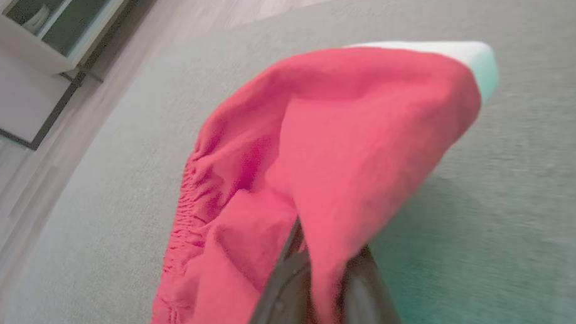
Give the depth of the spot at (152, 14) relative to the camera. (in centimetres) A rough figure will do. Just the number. 197
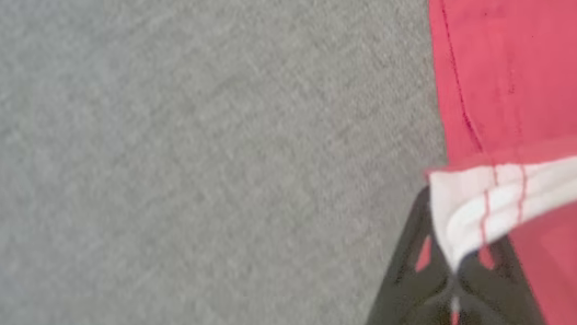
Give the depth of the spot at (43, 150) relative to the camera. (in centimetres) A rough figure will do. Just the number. 17
